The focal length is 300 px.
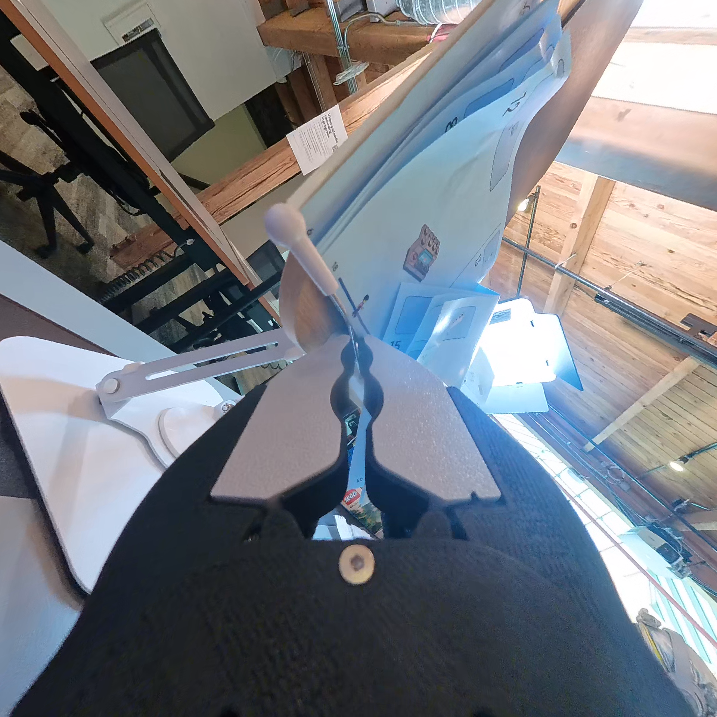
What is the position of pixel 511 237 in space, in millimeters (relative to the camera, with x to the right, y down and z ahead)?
(1853, -1467, 3653)

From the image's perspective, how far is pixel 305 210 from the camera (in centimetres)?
8.2

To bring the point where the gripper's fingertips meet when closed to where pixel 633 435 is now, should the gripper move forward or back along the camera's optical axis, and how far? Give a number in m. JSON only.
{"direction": "forward", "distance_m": 3.667}

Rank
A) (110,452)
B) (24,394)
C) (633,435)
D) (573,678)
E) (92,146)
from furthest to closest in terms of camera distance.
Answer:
(633,435), (92,146), (110,452), (24,394), (573,678)

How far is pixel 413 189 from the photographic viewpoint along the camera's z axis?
0.112 metres

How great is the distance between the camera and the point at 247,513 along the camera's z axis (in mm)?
61

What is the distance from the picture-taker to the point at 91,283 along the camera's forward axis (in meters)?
1.679

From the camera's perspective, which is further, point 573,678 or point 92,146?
point 92,146

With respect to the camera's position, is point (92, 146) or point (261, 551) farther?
point (92, 146)

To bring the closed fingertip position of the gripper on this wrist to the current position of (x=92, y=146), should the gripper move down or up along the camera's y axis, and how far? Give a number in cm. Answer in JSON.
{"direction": "up", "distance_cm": 71.3}

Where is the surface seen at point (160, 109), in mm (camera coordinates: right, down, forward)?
(-1099, -1378, 1668)

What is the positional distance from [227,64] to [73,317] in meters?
7.012

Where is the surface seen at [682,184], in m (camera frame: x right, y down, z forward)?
(1.304, -0.701, 1.211)

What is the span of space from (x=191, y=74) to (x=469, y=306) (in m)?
7.071

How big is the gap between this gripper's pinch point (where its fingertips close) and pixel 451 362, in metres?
0.074

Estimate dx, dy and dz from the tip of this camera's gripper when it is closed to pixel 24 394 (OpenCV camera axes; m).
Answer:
(-0.177, 0.028, 0.016)

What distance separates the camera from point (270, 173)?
7.178ft

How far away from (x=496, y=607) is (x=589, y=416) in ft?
18.407

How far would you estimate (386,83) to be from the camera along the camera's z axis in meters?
2.160

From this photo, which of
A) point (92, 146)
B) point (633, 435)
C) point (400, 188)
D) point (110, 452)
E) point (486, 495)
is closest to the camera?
point (486, 495)

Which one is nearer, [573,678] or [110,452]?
[573,678]

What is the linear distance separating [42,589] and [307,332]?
0.490 feet

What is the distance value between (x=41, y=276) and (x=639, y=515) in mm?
6030

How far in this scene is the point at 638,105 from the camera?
154.2 cm

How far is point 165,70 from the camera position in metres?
1.614

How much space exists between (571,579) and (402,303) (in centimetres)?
11.3

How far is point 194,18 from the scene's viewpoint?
448.0cm
